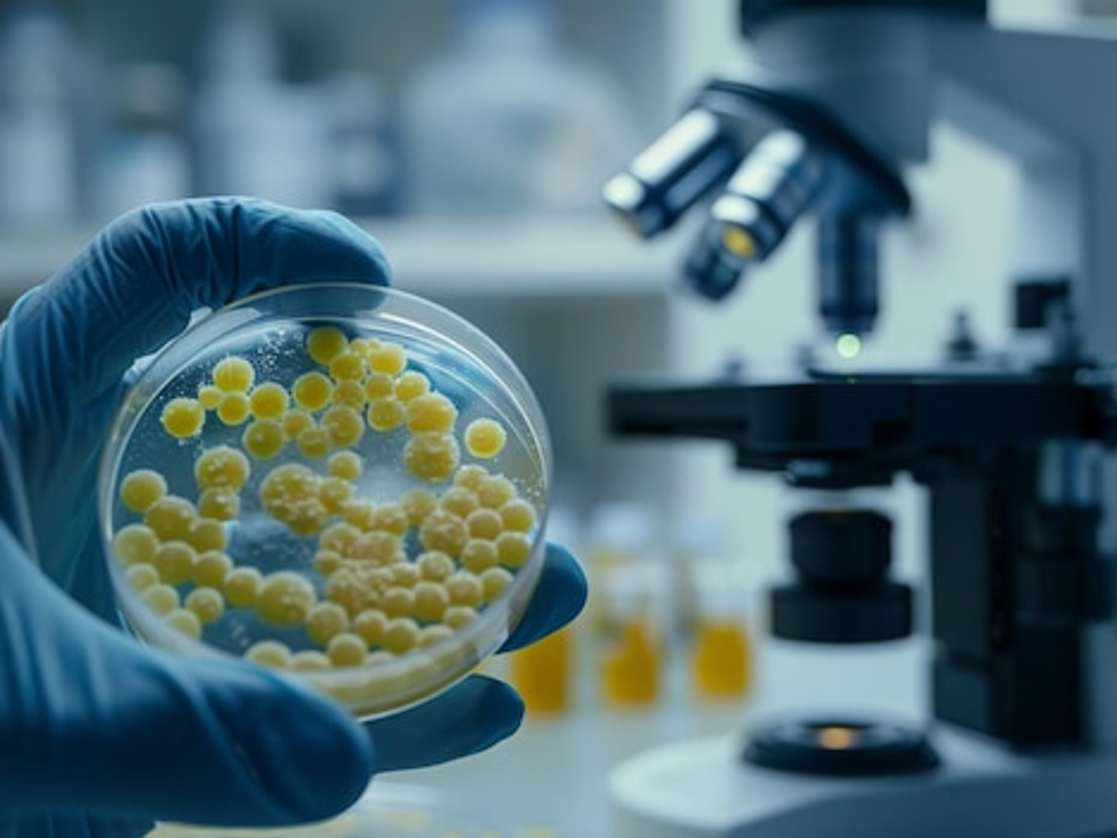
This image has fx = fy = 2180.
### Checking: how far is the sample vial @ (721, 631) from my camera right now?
33 inches.

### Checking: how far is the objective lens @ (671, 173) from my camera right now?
23 inches.

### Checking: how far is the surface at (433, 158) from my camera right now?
39 inches.

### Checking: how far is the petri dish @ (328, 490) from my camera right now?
18 inches.

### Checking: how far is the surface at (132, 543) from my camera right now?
17 inches.

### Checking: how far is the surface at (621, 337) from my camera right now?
41 inches.

